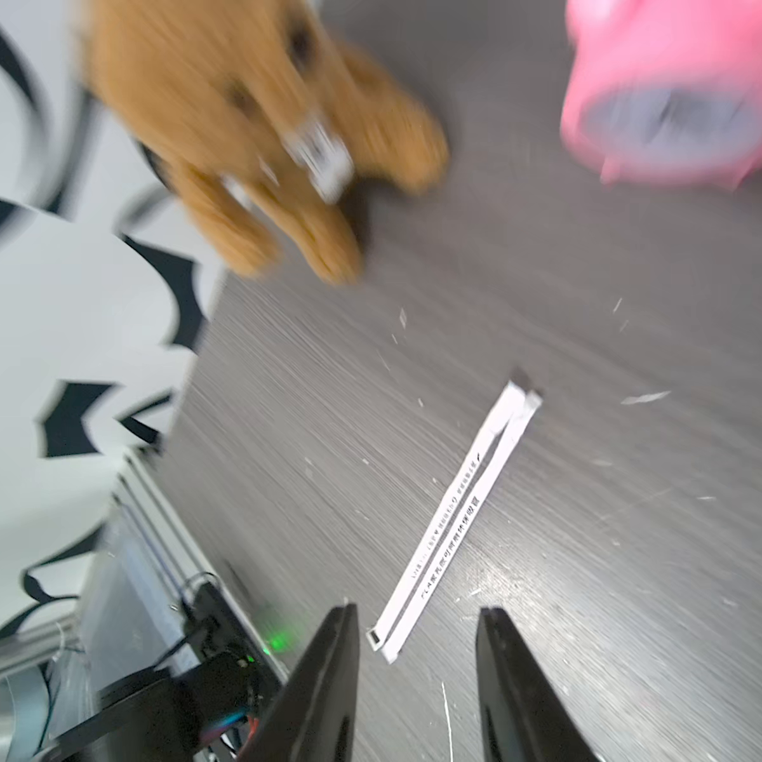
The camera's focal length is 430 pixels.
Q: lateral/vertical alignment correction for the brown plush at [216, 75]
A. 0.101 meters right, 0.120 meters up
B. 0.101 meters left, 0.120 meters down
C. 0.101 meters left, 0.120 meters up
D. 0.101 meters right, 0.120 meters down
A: C
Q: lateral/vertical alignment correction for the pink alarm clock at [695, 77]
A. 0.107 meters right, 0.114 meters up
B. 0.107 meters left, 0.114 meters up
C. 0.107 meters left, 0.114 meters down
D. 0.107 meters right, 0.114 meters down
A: A
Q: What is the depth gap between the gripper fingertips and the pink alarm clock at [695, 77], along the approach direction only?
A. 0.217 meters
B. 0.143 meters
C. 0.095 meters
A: B
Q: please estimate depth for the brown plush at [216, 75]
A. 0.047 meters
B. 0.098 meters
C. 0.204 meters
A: C
